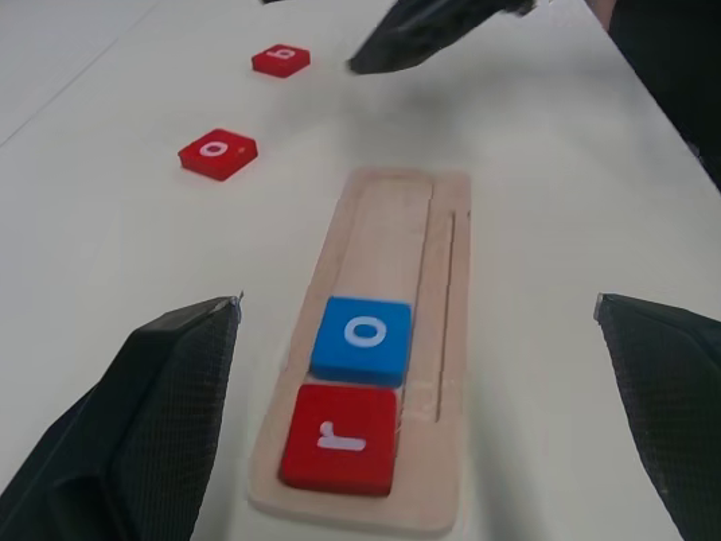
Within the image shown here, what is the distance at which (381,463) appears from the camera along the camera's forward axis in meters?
0.137

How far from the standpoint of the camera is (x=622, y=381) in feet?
0.308

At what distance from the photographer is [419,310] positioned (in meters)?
0.183

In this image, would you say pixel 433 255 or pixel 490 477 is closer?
pixel 490 477

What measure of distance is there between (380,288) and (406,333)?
30mm

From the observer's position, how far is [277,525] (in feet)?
0.470

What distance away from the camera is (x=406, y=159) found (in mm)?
281

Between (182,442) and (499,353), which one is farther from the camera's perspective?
(499,353)

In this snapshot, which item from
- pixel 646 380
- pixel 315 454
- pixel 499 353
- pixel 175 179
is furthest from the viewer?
pixel 175 179

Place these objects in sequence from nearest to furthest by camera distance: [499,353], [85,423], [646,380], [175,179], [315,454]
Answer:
[85,423] < [646,380] < [315,454] < [499,353] < [175,179]

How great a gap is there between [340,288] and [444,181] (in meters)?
0.082

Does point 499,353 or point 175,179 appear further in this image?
point 175,179

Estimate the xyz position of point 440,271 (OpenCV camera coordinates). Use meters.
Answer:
(0.030, 0.000, 0.197)

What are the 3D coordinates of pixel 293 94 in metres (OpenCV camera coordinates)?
(-0.043, -0.114, 0.345)

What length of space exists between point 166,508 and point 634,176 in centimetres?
26.4

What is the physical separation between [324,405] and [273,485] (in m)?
0.025

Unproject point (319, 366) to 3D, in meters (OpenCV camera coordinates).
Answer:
(-0.012, 0.029, 0.163)

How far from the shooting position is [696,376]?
7.3cm

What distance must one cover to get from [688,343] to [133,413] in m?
0.075

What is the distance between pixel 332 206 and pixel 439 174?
0.172 ft

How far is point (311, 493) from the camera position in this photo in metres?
0.138

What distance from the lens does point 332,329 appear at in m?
0.172

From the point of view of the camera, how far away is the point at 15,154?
307 millimetres
